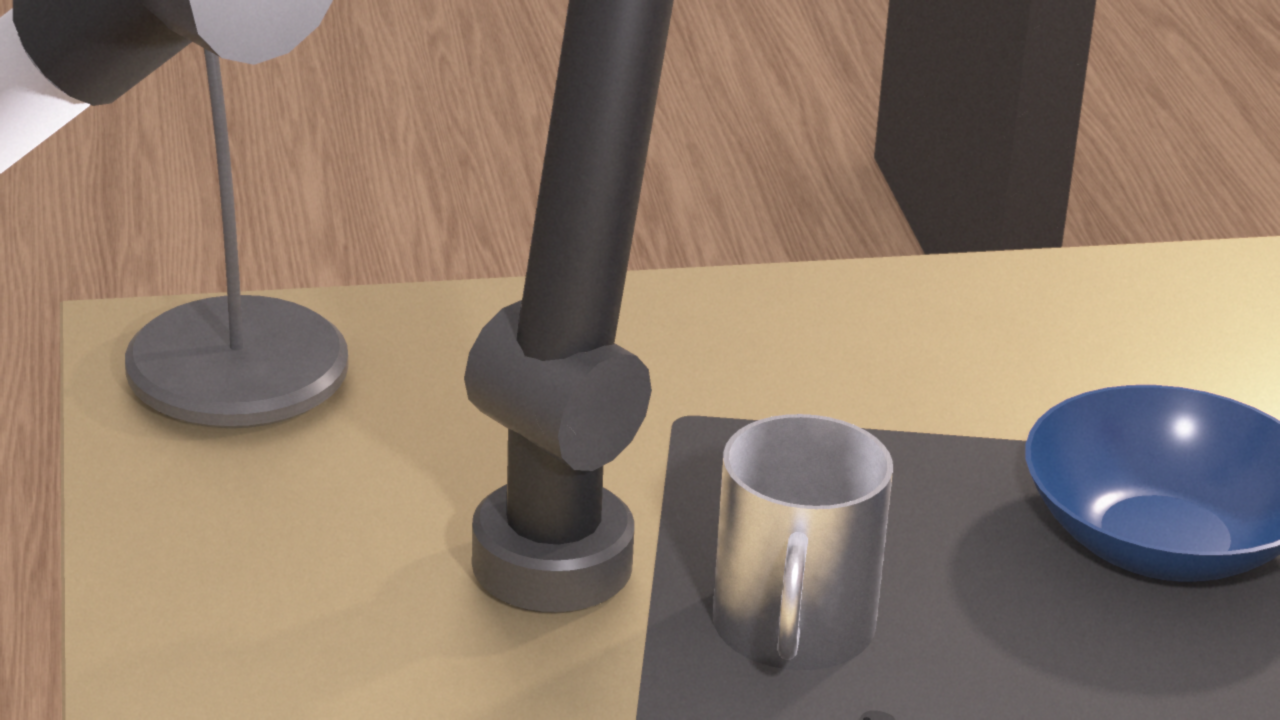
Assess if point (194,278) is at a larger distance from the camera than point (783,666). yes
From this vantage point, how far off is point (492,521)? about 1.51 meters
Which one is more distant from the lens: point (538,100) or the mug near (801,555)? point (538,100)
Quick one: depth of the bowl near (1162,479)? about 1.62 meters
